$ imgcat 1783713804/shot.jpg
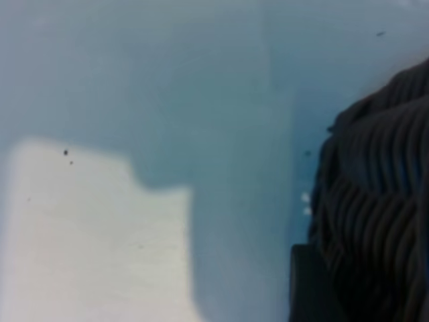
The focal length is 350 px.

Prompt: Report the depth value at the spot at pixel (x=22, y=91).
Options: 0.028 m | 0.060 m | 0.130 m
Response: 0.130 m

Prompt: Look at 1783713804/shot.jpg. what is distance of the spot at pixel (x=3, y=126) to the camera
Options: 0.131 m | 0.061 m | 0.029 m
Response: 0.131 m

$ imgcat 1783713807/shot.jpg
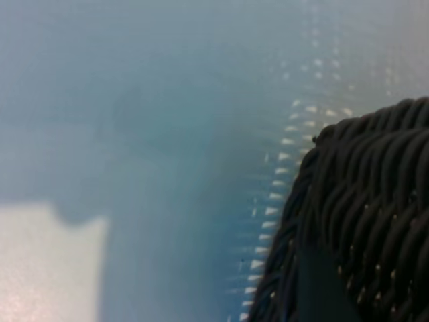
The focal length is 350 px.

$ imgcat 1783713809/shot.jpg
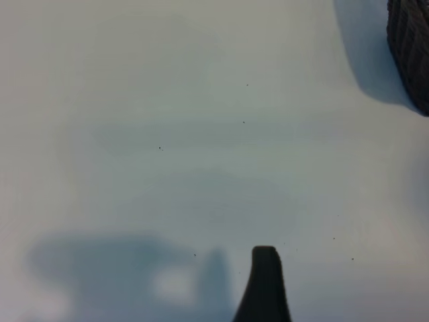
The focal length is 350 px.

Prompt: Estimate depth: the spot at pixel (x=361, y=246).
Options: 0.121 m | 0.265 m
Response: 0.265 m

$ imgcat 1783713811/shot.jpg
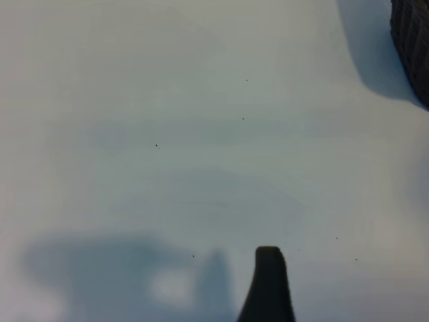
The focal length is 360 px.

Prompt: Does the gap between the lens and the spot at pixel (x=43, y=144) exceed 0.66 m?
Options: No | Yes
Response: No

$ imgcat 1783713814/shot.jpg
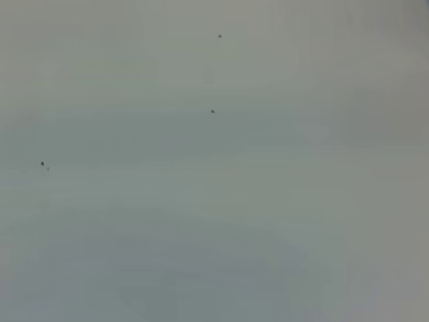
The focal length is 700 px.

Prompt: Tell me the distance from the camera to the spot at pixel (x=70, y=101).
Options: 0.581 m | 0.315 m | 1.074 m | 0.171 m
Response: 0.315 m

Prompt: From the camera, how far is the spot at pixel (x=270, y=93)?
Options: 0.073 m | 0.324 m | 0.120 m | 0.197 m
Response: 0.324 m

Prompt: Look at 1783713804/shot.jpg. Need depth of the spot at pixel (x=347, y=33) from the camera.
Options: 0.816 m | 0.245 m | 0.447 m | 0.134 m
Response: 0.134 m

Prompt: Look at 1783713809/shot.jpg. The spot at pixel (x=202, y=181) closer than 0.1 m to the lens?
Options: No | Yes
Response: No

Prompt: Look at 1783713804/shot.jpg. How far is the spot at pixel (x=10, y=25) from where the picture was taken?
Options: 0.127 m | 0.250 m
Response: 0.127 m

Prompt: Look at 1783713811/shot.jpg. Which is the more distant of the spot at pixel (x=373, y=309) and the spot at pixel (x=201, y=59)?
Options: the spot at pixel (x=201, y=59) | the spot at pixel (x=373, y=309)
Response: the spot at pixel (x=201, y=59)

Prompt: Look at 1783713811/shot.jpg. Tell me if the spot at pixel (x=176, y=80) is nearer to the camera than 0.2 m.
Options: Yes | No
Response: No

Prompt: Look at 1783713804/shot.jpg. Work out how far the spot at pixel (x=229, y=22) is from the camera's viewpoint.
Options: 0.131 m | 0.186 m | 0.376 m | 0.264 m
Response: 0.131 m

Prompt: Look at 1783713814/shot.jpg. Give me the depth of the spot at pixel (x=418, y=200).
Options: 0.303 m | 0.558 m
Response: 0.303 m

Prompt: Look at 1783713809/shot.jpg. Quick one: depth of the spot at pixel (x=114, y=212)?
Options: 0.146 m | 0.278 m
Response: 0.278 m

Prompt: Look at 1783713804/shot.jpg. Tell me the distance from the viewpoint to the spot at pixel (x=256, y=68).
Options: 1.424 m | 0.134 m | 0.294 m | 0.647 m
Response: 0.134 m

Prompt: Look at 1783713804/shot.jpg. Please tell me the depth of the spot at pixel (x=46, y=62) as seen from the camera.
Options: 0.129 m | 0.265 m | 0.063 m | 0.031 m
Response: 0.129 m

